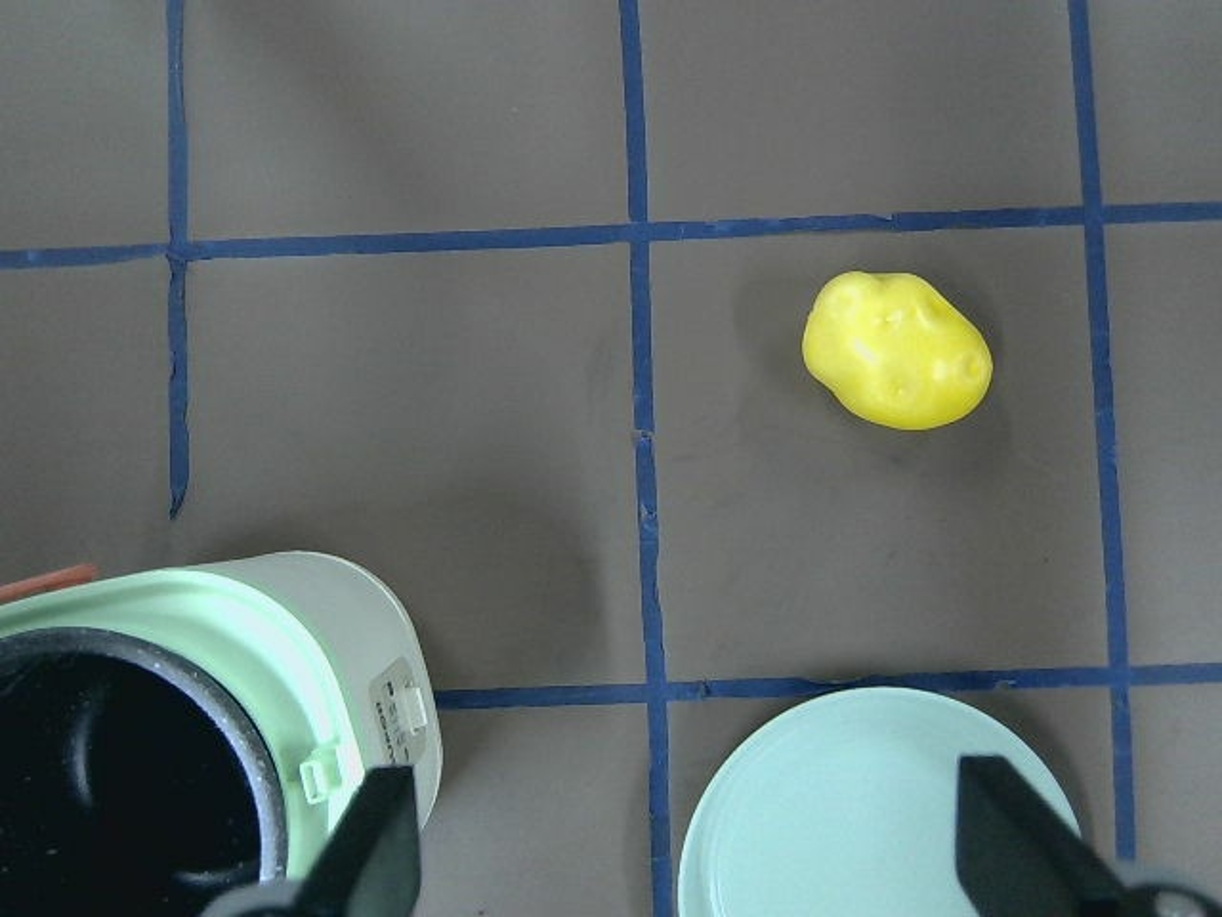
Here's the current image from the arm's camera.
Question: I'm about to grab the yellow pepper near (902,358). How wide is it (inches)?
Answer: Around 3.6 inches.

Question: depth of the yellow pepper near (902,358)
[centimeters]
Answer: Around 41.5 centimeters.

